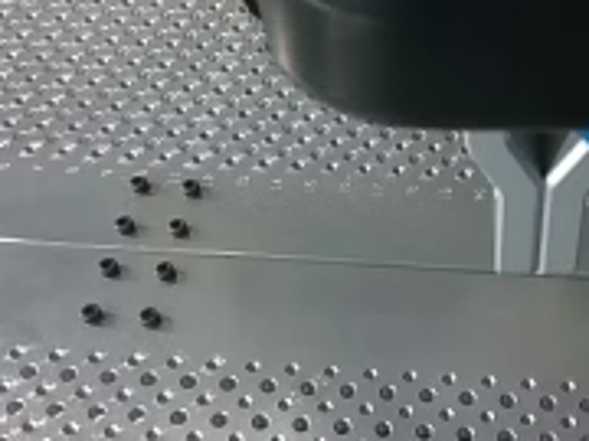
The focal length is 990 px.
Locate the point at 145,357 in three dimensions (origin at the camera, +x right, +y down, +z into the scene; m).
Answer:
(-0.075, 0.070, 0.529)

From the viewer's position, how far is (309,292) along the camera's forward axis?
1.777 feet

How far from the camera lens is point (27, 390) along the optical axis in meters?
0.525

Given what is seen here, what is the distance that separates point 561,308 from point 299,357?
0.140 meters

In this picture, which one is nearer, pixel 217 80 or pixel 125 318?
pixel 125 318

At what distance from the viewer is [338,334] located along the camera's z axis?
1.713 feet

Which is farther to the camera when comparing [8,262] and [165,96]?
[165,96]

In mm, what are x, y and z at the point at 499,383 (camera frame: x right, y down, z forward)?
(102, 83, 492)

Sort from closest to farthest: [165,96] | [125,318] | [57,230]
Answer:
1. [125,318]
2. [57,230]
3. [165,96]

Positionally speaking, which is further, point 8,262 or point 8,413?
point 8,262

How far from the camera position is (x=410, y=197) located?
57.7 centimetres

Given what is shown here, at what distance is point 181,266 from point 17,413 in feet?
0.362

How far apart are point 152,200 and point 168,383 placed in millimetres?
125

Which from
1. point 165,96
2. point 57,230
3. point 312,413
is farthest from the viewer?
point 165,96

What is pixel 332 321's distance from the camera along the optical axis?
1.734 ft

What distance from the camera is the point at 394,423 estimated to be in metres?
0.486

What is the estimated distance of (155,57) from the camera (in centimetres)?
67.8

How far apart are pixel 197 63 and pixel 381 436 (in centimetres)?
29.9

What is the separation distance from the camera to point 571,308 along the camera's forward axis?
0.516 meters

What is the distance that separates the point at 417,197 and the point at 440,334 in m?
0.096

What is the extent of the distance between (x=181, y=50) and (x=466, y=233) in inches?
9.55

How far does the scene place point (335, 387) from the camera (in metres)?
0.503

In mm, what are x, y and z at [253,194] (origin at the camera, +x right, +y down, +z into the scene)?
(-23, -15, 593)
